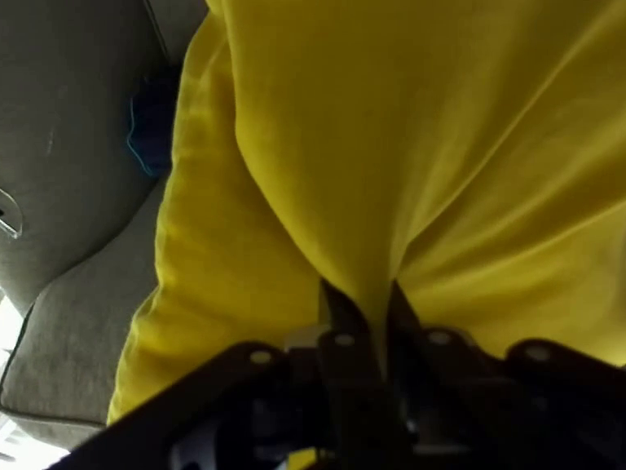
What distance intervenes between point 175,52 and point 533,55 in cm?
79.8

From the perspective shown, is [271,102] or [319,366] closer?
[319,366]

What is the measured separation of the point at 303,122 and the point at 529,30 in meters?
0.078

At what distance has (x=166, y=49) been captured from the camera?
90.7 centimetres

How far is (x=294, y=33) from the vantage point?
7.57 inches

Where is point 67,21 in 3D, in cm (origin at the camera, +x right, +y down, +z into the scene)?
(-32.0, -27.8, 75.5)

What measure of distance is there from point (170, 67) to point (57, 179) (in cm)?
24.9

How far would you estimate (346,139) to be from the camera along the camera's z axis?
182 millimetres

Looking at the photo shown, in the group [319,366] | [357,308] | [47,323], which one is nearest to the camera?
[319,366]

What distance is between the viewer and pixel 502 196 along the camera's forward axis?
0.186 metres

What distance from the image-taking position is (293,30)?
0.193 meters

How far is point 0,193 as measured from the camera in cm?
79.3

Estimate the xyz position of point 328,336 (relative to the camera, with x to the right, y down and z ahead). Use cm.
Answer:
(0.3, 2.2, 13.1)

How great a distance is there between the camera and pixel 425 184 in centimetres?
17.9

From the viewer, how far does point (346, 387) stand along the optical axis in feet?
0.340

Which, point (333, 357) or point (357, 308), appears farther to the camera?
point (357, 308)

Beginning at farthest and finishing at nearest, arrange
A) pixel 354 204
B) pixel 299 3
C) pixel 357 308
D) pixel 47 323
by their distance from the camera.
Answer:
pixel 47 323 → pixel 299 3 → pixel 354 204 → pixel 357 308

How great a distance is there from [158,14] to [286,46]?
77.0 cm

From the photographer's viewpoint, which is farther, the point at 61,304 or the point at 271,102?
the point at 61,304

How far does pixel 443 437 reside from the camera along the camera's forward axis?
11.4cm

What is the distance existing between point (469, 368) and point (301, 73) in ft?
0.354

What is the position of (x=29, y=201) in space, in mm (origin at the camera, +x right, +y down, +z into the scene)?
(-396, -46, 804)
